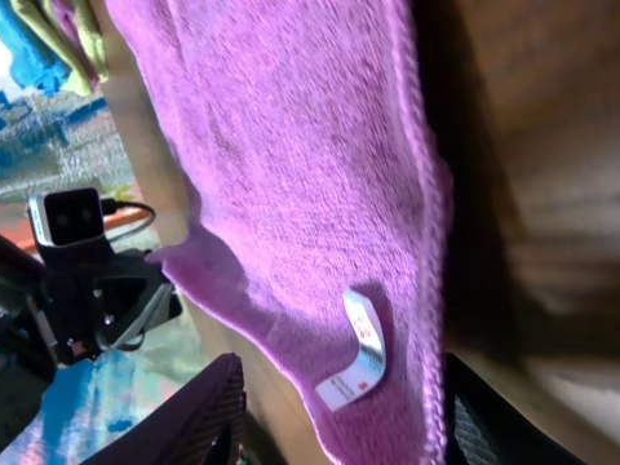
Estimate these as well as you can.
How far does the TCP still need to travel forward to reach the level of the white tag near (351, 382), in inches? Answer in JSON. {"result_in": 0.9}
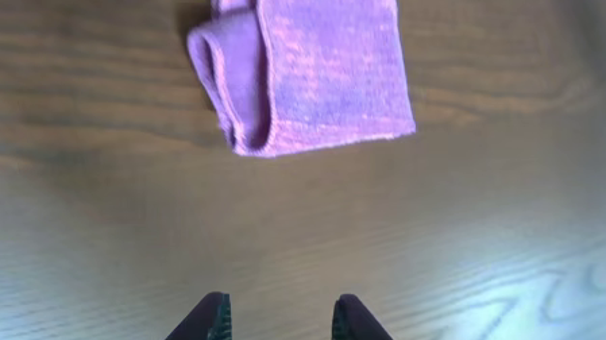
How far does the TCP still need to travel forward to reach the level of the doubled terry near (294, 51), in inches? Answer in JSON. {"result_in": 7.6}
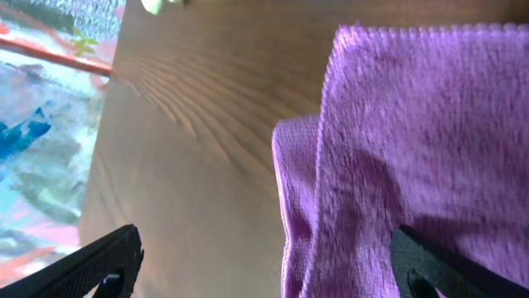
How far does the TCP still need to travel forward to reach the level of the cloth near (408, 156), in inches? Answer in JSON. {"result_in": 1.4}
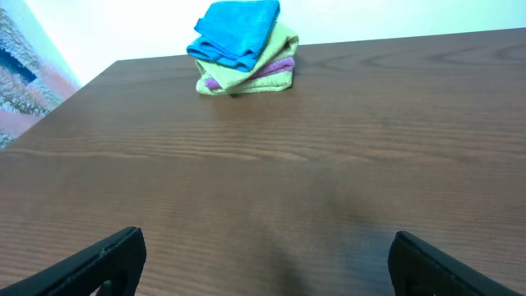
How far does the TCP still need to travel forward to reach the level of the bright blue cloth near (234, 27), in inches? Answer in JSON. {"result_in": 15.8}
